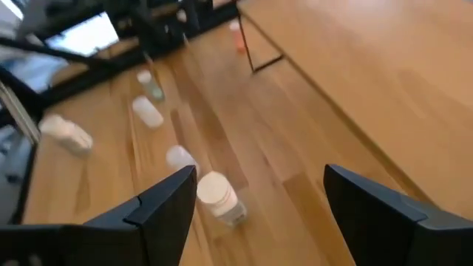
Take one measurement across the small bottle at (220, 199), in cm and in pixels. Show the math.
True span ≈ 3.6 cm
Edges: (208, 208), (233, 191)
Apparent span = √((233 − 208)² + (208 − 191)²) = 30 px
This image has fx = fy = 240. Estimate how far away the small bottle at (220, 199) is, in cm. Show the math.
Depth = focal length × true span / apparent span = 240 × 3.6 / 30 = 28.8 cm
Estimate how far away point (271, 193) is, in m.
0.350
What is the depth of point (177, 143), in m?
0.447
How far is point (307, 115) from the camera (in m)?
0.412
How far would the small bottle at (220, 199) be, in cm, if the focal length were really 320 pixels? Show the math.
Depth = focal length × true span / apparent span = 320 × 3.6 / 30 = 38.4 cm
